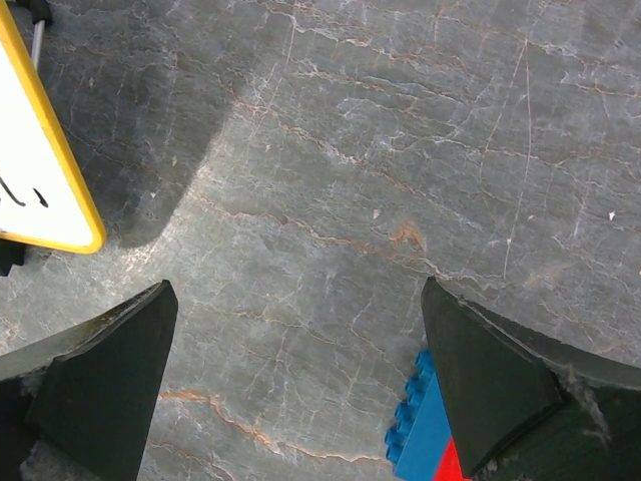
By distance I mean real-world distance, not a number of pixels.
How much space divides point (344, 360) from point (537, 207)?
13.5cm

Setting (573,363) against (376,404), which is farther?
(376,404)

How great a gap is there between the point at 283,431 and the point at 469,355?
181 mm

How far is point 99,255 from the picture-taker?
0.861 ft

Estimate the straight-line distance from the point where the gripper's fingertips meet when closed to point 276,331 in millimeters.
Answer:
111

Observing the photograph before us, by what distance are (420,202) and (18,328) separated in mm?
264

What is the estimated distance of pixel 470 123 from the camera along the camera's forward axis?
0.774ft

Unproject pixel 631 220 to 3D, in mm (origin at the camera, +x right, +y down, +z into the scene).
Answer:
(162, -10, 231)

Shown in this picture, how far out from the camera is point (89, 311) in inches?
10.42

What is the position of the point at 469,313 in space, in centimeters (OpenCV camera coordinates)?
(3.7, 1.8, 11.1)

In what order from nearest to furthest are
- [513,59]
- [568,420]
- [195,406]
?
1. [568,420]
2. [513,59]
3. [195,406]

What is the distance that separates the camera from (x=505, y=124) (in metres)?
0.23

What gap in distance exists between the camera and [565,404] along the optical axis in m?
0.07

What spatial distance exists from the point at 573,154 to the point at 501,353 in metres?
0.18

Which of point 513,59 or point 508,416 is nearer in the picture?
point 508,416

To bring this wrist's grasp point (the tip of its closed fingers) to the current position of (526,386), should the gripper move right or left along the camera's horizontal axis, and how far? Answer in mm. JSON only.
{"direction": "right", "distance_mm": 45}

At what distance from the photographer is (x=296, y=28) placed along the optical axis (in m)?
0.24

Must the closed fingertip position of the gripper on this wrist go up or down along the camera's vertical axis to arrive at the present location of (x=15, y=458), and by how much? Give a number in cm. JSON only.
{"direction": "down", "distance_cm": 1.7}

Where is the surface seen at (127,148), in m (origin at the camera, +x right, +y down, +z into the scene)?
(-0.117, -0.055, 0.257)

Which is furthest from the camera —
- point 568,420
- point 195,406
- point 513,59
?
point 195,406

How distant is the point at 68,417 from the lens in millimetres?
80

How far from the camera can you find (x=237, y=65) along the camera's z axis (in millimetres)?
247

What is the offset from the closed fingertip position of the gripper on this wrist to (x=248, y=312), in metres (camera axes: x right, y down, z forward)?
(-0.035, 0.025, 0.105)

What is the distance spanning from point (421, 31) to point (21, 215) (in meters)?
0.24

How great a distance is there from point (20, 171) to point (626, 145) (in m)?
0.30

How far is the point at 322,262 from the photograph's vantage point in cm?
24.8
